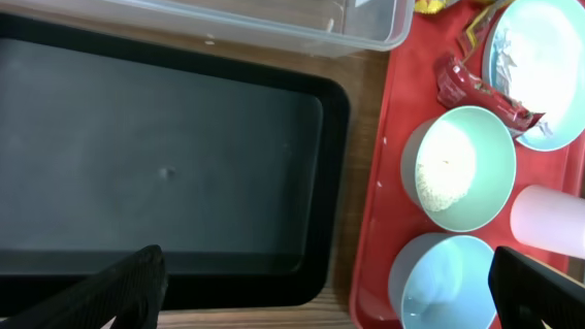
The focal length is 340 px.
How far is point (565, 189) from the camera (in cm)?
42.0
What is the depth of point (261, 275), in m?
0.296
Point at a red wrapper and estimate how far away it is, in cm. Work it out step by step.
Location: (464, 91)
Opposite edges: (437, 73), (525, 130)
Apparent size = sqrt((525 - 437)^2 + (130 - 73)^2) = 105 px
Physical size ≈ 10.3 cm
Distance from the camera = focal length * physical size / apparent size = 340 * 10.3 / 105 = 33.4 cm
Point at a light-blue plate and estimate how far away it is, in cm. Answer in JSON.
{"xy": [544, 35], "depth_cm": 38.3}
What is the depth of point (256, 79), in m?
0.283
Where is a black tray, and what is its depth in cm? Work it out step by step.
Location: (172, 144)
Opposite edges: (174, 50), (174, 308)
Apparent size = 308 - 50 = 258 px
Physical size ≈ 20.3 cm
Distance from the camera = focal length * physical size / apparent size = 340 * 20.3 / 258 = 26.8 cm
